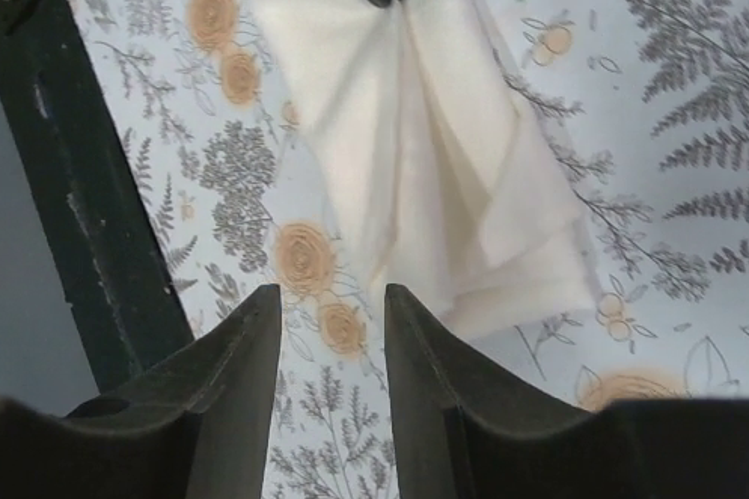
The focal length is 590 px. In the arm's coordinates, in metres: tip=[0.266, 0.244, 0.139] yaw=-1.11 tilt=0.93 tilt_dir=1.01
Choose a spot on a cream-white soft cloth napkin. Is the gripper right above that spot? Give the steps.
Cream-white soft cloth napkin: at (451, 198)
Spot straight below the gripper: (481, 247)
Offset right in the image ≈ -0.015 m
Offset up in the image ≈ 0.019 m
Image right, in the arm's axes = (cos(yaw), sin(yaw)) = (cos(-1.11), sin(-1.11)) = (0.445, -0.896)
Image up, in the arm's axes = (-sin(yaw), cos(yaw)) = (0.896, 0.445)
Move = offset right · image right + offset up · image up = -0.015 · (0.445, -0.896) + 0.019 · (0.896, 0.445) = (0.010, 0.022) m
New position = tip + move = (0.266, 0.244) + (0.010, 0.022) = (0.276, 0.266) m
Distance to move = √(0.010² + 0.022²) = 0.024 m
Lined up (within 0.02 m)? 0.024 ≥ 0.02, so no
